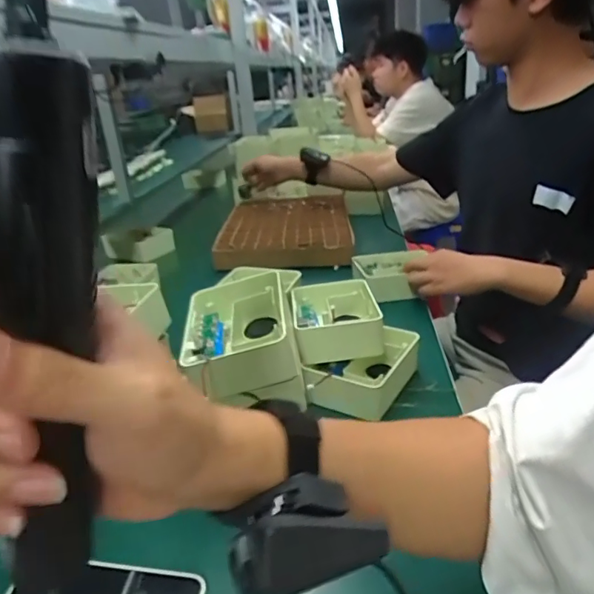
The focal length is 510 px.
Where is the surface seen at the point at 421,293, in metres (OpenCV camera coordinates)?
(0.203, -0.005, 0.834)

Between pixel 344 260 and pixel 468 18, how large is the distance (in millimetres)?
466

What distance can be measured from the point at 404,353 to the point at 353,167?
0.603m

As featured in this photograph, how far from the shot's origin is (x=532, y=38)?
2.527 feet

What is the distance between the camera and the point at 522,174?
31.30 inches

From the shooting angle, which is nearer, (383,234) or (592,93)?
(592,93)

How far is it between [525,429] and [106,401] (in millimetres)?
242

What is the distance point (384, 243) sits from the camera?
1311 mm

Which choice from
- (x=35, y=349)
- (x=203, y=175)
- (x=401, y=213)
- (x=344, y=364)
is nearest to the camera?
(x=35, y=349)

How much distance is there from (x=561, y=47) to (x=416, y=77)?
4.810ft

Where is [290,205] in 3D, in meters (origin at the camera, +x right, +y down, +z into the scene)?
(-0.016, -0.235, 1.314)

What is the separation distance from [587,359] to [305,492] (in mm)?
179

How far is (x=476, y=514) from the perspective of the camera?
0.320 m

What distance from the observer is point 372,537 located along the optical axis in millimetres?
230

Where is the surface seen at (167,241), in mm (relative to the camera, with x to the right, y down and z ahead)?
(-300, -130, 1190)

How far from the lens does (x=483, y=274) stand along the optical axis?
0.773 meters

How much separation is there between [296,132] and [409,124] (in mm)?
796

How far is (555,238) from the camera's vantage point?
782 millimetres

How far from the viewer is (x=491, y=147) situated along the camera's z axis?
85.4 cm

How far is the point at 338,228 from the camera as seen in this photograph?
110.2cm

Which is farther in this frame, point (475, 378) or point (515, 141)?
point (475, 378)

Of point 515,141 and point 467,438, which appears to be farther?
point 515,141

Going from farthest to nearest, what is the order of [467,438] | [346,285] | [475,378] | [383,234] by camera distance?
[383,234], [475,378], [346,285], [467,438]
